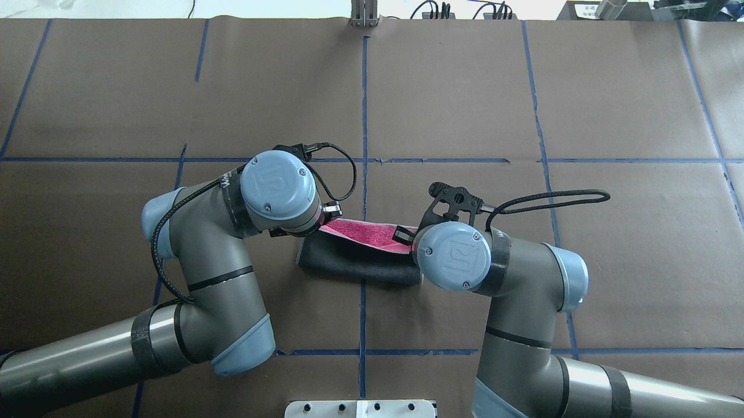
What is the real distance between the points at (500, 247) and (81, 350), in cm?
47.8
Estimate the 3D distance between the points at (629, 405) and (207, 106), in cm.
94.3
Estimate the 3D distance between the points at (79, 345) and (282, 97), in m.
0.660
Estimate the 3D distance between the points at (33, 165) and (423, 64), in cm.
90.5
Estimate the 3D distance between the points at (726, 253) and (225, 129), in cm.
109.5
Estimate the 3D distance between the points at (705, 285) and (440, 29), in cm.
80.9
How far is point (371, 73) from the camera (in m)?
0.979
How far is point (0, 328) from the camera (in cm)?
76.2
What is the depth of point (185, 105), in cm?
93.9
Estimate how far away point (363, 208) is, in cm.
85.6
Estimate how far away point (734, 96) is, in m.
0.973
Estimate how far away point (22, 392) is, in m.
0.430
